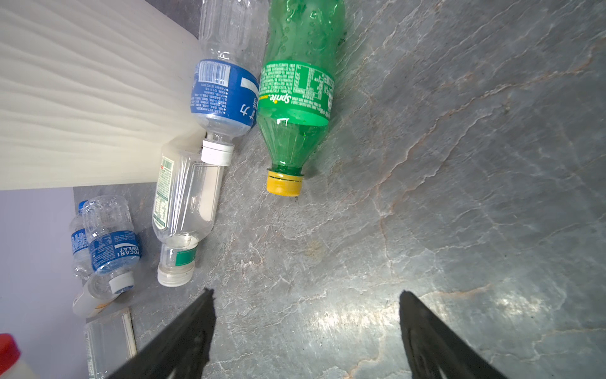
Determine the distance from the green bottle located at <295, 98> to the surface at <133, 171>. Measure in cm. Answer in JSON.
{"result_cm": 23.2}
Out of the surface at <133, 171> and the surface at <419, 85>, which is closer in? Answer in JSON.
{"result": "surface at <419, 85>"}
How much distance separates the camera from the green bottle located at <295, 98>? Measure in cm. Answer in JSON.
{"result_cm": 15.2}
